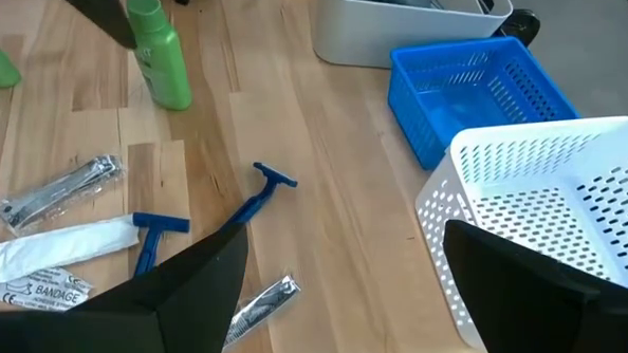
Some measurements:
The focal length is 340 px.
Operator: Range to the spot at pixel (610, 18) in inches?
Robot: approx. 85.7 inches
Operator: Along the viewing direction, how far away is the spot at pixel (530, 141) in inches?
Robot: approx. 10.5 inches
Operator: As seen in the photo, which lies farther from the camera: the spot at pixel (312, 173) or the spot at pixel (463, 291)?
Robot: the spot at pixel (312, 173)
